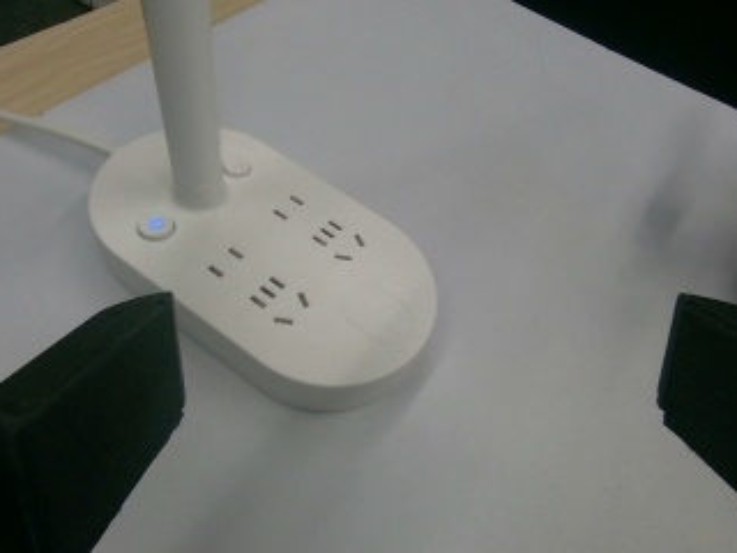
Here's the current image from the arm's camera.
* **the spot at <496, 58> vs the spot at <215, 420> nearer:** the spot at <215, 420>
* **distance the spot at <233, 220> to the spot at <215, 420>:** 0.09 m
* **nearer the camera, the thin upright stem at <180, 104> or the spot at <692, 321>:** the spot at <692, 321>
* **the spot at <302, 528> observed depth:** 0.20 m
